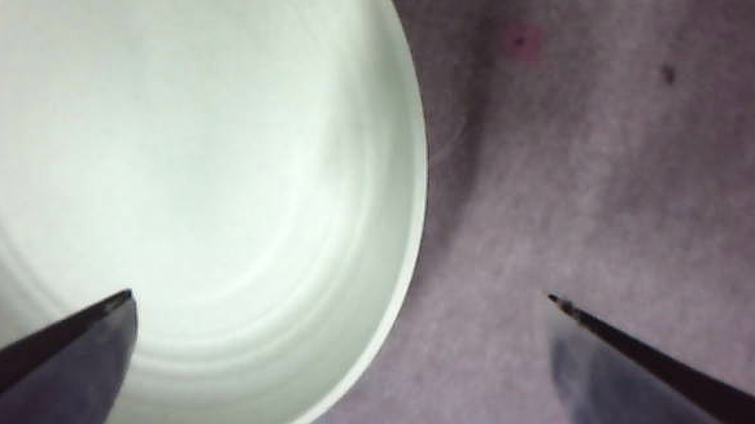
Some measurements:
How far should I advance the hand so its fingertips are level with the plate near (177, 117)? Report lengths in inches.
3.0 inches
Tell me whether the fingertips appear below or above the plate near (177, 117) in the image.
below
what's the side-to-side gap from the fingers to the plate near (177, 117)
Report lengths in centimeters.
left by 5.7 centimeters
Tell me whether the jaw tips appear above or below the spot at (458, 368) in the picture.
above
